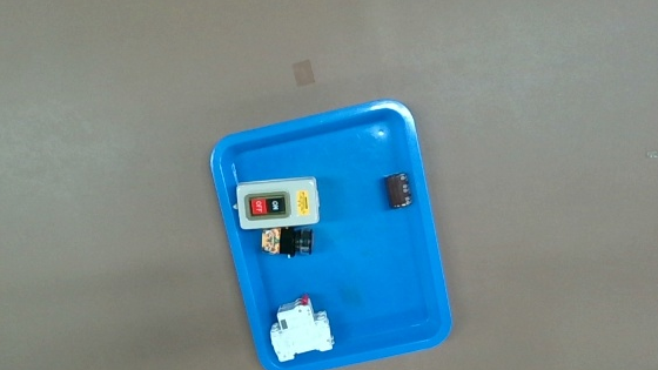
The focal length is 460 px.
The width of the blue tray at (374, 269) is 26.1 centimetres.
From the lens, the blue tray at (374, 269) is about 62.0 centimetres away.
